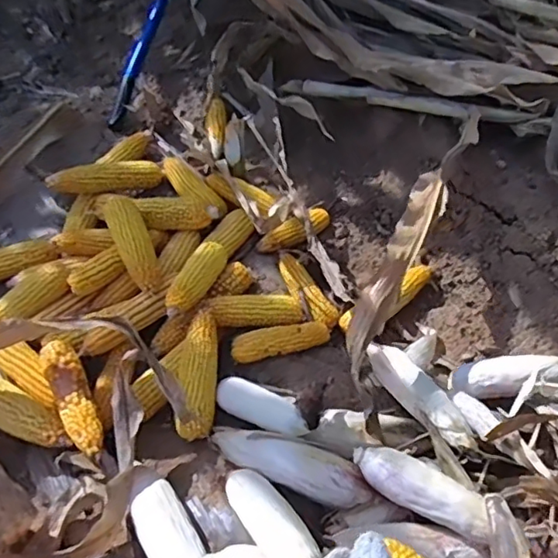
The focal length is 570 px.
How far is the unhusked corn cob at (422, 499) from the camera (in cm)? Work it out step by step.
Edges: (353, 454), (489, 521)
Real span ≈ 18.7 cm
Span in the image = √((489 − 353)² + (521 − 454)²) = 152 px
Depth = focal length × real span ÷ span in the image = 570 × 18.7 ÷ 152 = 70.1 cm
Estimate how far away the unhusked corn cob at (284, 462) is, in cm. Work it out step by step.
Edges: (215, 428), (373, 500)
Real span ≈ 23.3 cm
Span in the image = √((373 − 215)² + (500 − 428)²) = 174 px
Depth = focal length × real span ÷ span in the image = 570 × 23.3 ÷ 174 = 76.3 cm
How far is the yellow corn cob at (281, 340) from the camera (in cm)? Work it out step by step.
Edges: (230, 352), (331, 330)
Real span ≈ 15.9 cm
Span in the image = √((331 − 230)² + (352 − 330)²) = 103 px
Depth = focal length × real span ÷ span in the image = 570 × 15.9 ÷ 103 = 88.0 cm
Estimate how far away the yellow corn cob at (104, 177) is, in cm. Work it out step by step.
Edges: (45, 184), (163, 172)
Real span ≈ 22.1 cm
Span in the image = √((163 − 45)² + (184 − 172)²) = 119 px
Depth = focal length × real span ÷ span in the image = 570 × 22.1 ÷ 119 = 105.9 cm
